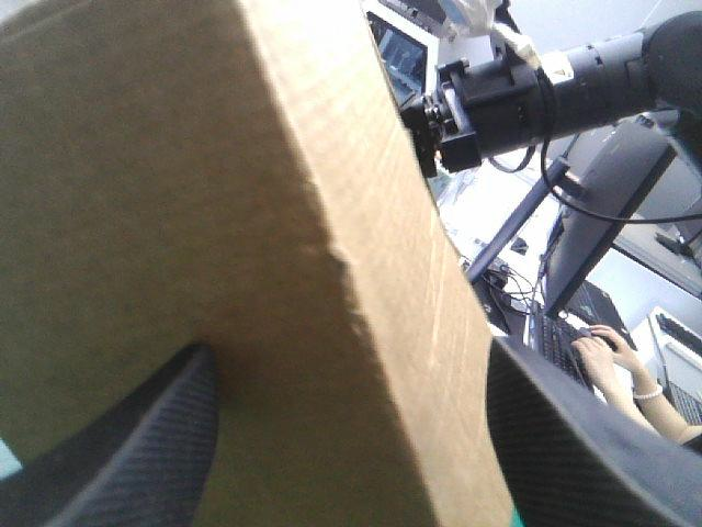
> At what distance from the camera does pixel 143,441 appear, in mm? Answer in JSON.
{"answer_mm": 81}
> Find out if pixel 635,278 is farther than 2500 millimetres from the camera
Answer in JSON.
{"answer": false}
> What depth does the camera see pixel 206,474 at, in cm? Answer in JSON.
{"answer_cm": 11.1}
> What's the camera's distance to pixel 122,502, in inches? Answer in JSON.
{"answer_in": 2.9}
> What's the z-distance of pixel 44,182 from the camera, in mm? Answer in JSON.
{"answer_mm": 107}
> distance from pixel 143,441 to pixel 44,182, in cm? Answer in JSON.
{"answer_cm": 5.6}
